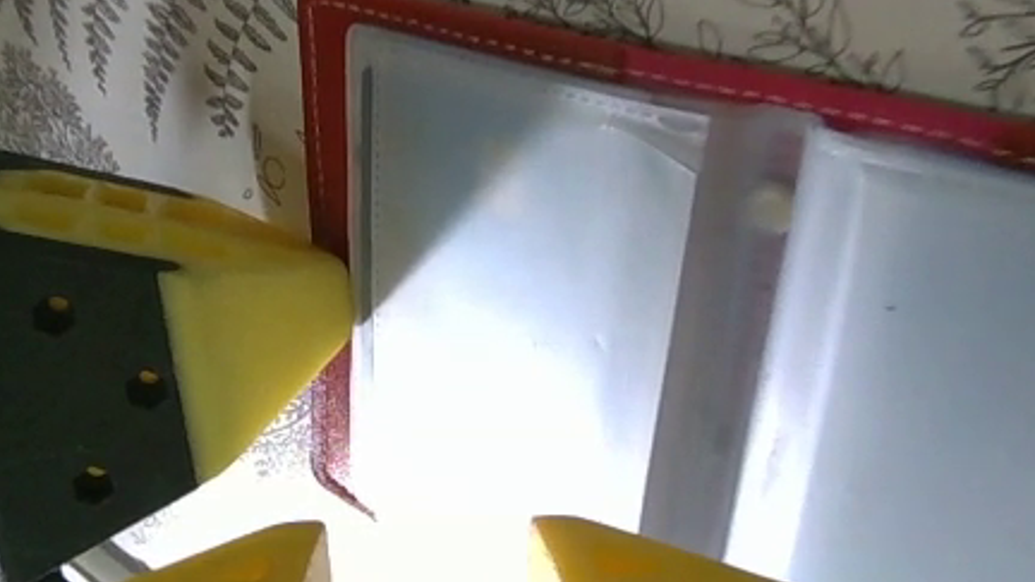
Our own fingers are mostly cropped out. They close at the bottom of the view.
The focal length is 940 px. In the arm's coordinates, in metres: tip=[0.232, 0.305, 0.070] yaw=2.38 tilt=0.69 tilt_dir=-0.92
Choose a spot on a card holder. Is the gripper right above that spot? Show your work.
Card holder: pixel (557, 257)
Going straight down, the gripper lands at: (650, 371)
Offset right in the picture ~ -0.017 m
Offset up in the picture ~ 0.012 m
Picture right, in the arm's axes = (cos(yaw), sin(yaw)) = (cos(2.38), sin(2.38)) = (-0.724, 0.690)
Picture up, in the arm's axes = (-sin(yaw), cos(yaw)) = (-0.690, -0.724)
Move = offset right * picture right + offset up * picture up = -0.017 * (-0.724, 0.690) + 0.012 * (-0.690, -0.724) = (0.004, -0.020) m
New position = tip + move = (0.232, 0.305) + (0.004, -0.020) = (0.236, 0.285) m
Length of the move = sqrt(0.004**2 + (-0.020)**2) = 0.02040 m
Lined up (within 0.02 m)? 0.02040 >= 0.02, so no
